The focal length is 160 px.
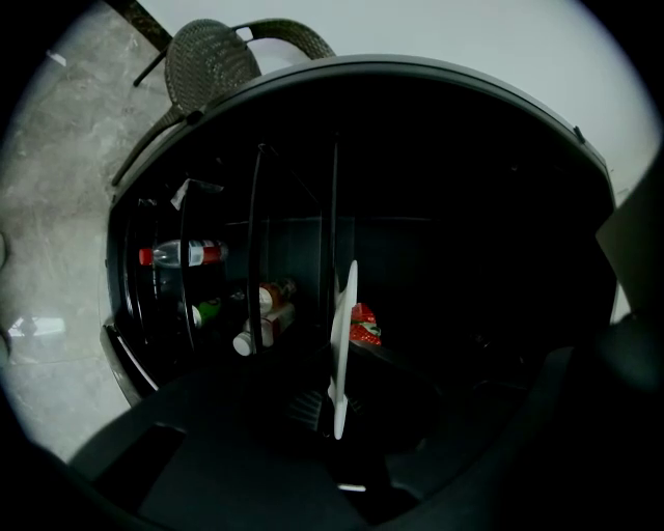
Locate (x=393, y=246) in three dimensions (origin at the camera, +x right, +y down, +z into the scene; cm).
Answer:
(13.3, -4.0, 33.1)

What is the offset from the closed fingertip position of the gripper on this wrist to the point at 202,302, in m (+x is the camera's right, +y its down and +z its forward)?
(-0.353, 0.048, 0.229)

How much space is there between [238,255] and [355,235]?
32.6 centimetres

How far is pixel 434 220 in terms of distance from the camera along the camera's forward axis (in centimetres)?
31.3

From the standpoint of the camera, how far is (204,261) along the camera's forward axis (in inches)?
13.09

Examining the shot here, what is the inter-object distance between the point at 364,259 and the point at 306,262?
0.136 meters

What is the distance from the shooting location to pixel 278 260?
377 mm

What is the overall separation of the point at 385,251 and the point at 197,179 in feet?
1.194

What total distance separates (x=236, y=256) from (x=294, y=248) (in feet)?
0.609

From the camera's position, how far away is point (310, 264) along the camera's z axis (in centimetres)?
36.8

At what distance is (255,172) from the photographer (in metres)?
0.114

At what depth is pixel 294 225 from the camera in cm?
36.8

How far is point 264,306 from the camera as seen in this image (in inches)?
11.68

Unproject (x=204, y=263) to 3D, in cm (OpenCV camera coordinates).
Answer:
(-32.9, -0.1, 33.6)

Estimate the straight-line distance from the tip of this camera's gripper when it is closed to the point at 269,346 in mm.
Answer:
259

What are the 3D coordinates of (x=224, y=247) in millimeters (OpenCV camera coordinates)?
(-305, -48, 388)

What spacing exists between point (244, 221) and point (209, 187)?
0.727 feet

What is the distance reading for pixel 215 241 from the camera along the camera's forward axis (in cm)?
36.6

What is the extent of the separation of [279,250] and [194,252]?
210 mm

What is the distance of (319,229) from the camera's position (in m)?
0.358
